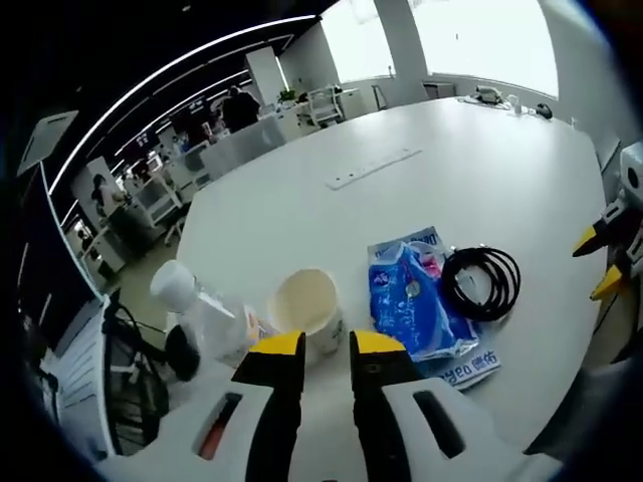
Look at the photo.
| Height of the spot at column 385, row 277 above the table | 2.4 centimeters |
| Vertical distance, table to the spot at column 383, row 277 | 2.4 centimeters |
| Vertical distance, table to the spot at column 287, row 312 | 6.7 centimeters |
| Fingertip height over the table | 11.4 centimeters |
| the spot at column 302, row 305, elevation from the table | 6.4 centimeters |
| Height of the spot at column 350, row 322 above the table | 0.0 centimeters |
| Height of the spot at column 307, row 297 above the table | 6.7 centimeters |
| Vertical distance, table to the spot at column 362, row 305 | 0.0 centimeters |
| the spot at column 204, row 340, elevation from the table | 12.4 centimeters |
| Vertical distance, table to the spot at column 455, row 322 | 1.9 centimeters |
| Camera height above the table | 23.0 centimeters |
